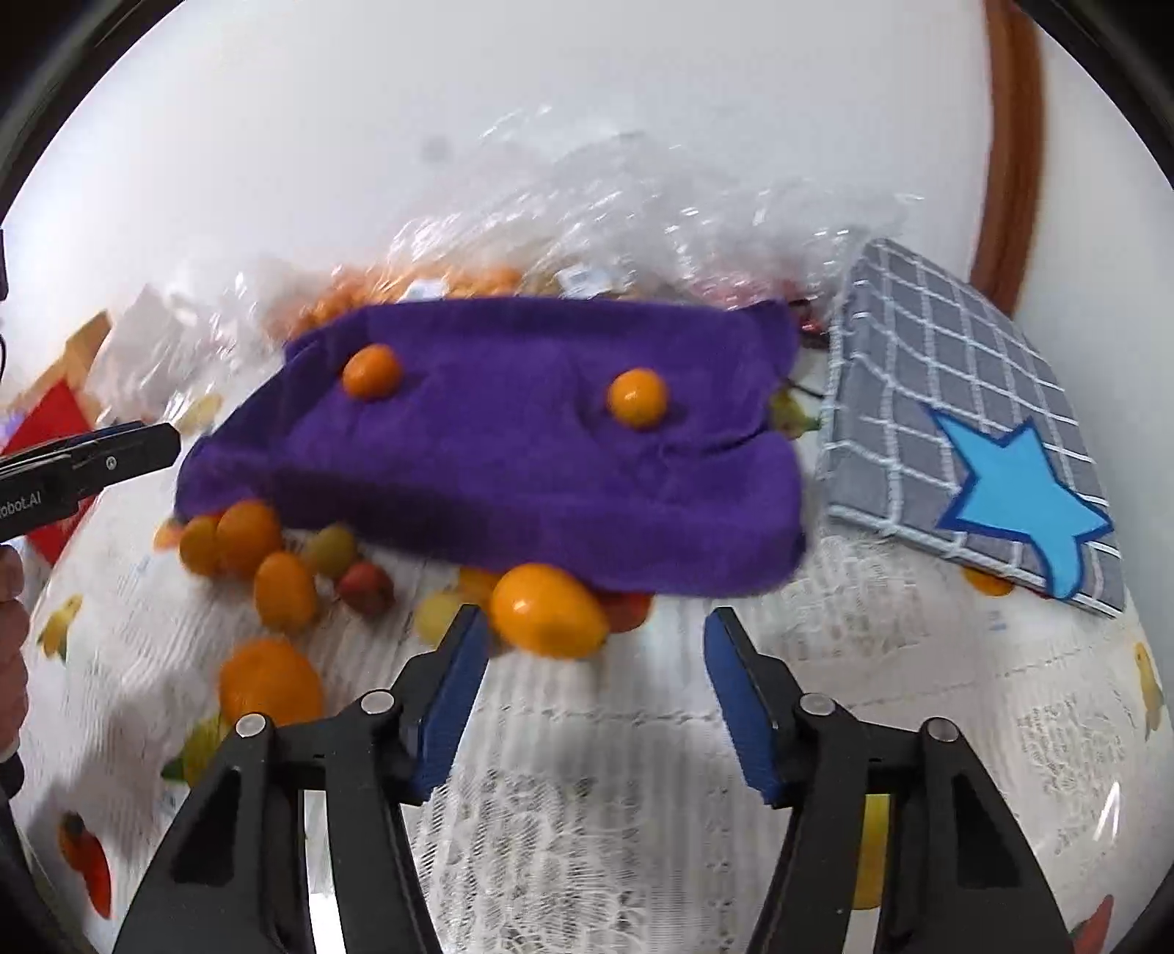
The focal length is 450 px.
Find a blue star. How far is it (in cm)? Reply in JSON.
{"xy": [976, 434], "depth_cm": 21.4}
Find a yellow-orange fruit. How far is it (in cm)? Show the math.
Location: (547, 609)
Endpoints: (492, 594), (608, 633)
Apparent size = √((608 - 492)² + (633 - 594)²) = 122 px
Physical size ≈ 4.3 cm
Depth = focal length × physical size / apparent size = 450 × 4.3 / 122 = 15.9 cm
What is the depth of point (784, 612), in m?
0.170
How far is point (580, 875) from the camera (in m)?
0.102
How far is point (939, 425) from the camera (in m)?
0.221
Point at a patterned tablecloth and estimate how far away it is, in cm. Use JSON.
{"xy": [587, 770], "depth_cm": 13.0}
